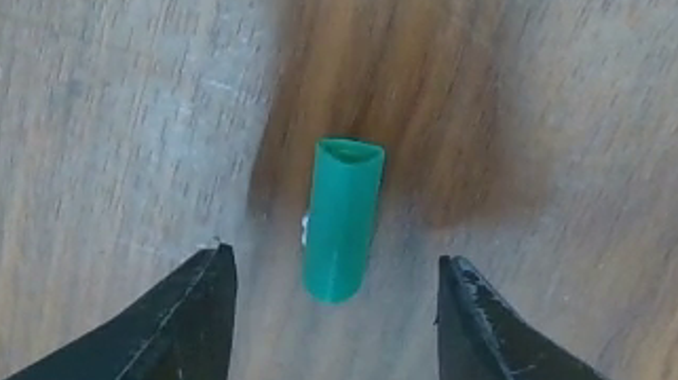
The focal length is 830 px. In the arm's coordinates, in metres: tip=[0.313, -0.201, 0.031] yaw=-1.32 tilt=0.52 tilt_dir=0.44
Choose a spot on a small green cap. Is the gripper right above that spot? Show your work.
Small green cap: at (349, 165)
Spot straight below the gripper: (340, 248)
Gap right in the picture: about 0.003 m
Gap up in the picture: about 0.018 m
Picture right, in the arm's axes = (cos(yaw), sin(yaw)) = (cos(-1.32), sin(-1.32)) = (0.248, -0.969)
Picture up, in the arm's axes = (-sin(yaw), cos(yaw)) = (0.969, 0.248)
Move = gap right * picture right + gap up * picture up = 0.003 * (0.248, -0.969) + 0.018 * (0.969, 0.248) = (0.018, 0.002) m
New position = tip + move = (0.313, -0.201) + (0.018, 0.002) = (0.331, -0.199) m
Length of the move = sqrt(0.018^2 + 0.002^2) = 0.018 m
Lined up (within 0.02 m)? 0.018 < 0.02, so yes
